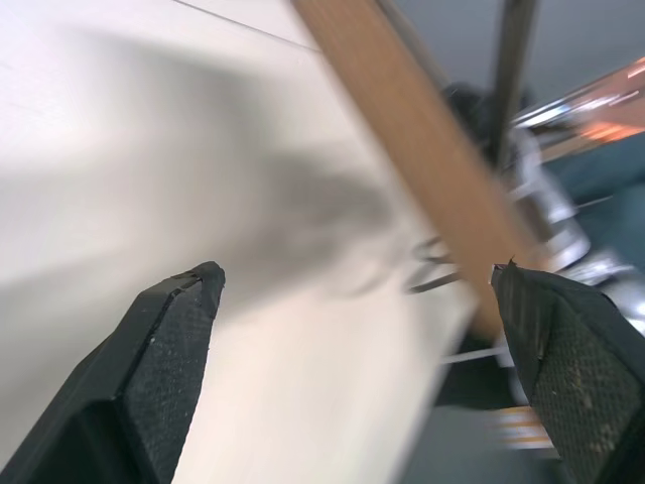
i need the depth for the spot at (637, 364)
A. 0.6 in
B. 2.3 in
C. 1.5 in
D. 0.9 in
B. 2.3 in
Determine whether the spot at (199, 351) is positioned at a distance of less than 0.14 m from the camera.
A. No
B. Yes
B. Yes
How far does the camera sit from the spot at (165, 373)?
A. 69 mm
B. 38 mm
A. 69 mm
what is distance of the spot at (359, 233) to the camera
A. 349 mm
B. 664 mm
A. 349 mm
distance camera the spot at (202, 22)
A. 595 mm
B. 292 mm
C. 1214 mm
B. 292 mm
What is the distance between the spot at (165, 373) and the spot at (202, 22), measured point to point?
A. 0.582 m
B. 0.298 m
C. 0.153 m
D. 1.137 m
B. 0.298 m
